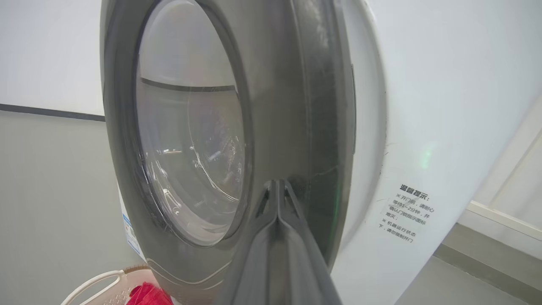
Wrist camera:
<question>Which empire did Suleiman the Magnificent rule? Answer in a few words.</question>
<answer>The Ottoman Empire</answer>
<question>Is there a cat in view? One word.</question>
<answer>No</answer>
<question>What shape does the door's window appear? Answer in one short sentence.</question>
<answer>It looks oval from this angle.</answer>
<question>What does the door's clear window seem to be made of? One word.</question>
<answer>Glass</answer>
<question>Distance of the spot at pixel (480,65) from camera < 9.2 cm? Write 1 for yes and 0 for no.</question>
<answer>0</answer>
